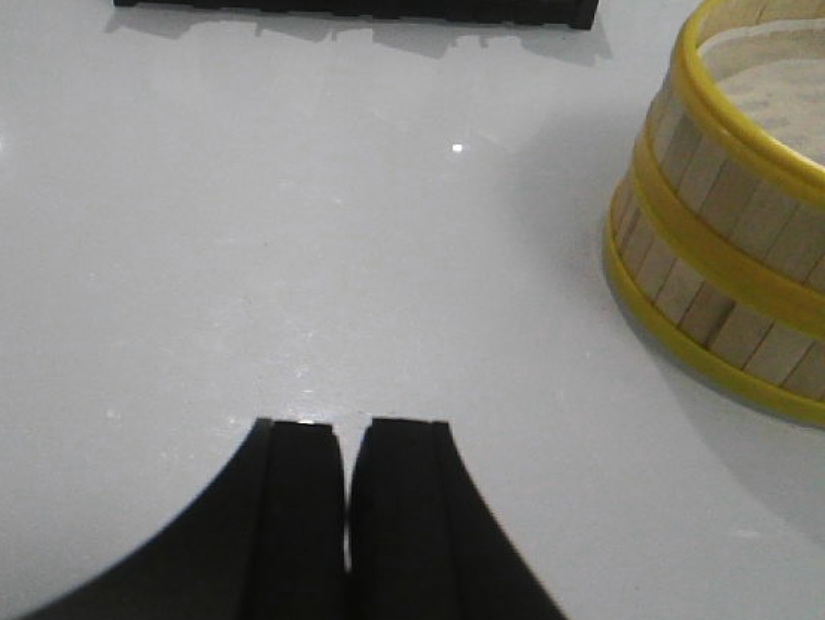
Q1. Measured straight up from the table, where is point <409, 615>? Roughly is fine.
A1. 23cm

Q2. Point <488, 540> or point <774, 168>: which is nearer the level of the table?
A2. Point <774, 168>

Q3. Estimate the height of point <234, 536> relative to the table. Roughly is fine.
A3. 23cm

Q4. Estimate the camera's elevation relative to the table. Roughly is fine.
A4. 30cm

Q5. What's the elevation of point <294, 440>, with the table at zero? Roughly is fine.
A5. 21cm

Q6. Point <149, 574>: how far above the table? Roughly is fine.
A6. 23cm

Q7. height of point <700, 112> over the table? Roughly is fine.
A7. 12cm

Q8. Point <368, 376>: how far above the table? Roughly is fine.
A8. 0cm

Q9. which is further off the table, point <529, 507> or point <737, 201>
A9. Point <737, 201>

